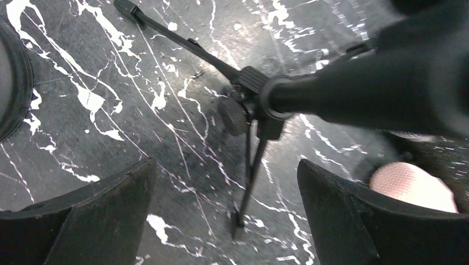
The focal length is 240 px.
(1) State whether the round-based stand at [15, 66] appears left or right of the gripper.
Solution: left
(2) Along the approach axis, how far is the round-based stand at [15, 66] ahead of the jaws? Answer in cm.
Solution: 4.8 cm
